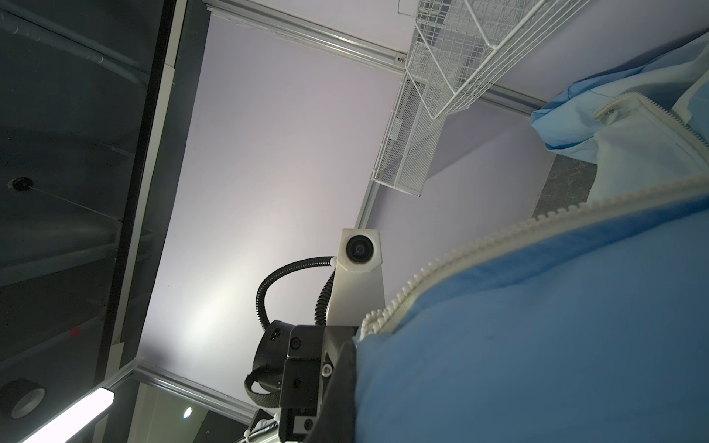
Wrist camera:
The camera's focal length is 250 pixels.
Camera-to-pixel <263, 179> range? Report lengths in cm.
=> 67.8
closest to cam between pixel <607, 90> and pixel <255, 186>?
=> pixel <607, 90>
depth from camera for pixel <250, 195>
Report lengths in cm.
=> 68.5
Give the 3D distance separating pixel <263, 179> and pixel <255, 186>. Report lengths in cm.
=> 2.9
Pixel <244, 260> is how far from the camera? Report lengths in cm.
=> 70.4
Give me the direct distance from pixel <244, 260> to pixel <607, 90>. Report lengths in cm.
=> 83.2
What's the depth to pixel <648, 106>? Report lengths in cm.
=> 35.2
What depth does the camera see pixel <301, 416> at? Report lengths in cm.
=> 16.6
